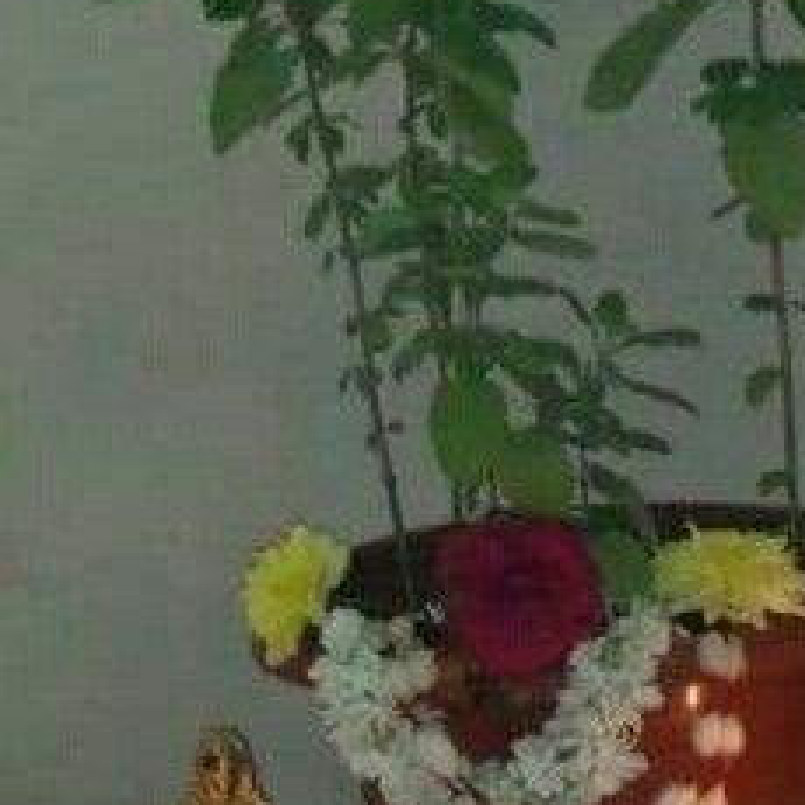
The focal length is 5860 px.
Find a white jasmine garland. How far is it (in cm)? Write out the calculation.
Location: (488, 789)
Endpoints: (323, 722), (642, 754)
Apparent span = sqrt((642 - 323)^2 + (754 - 722)^2) = 321 px
Real span ≈ 13.7 cm
Distance from the camera = focal length * real span / apparent span = 5860 * 13.7 / 321 = 250.1 cm
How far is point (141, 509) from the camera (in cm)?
289.1
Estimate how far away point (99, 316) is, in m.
2.879
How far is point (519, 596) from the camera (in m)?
2.470
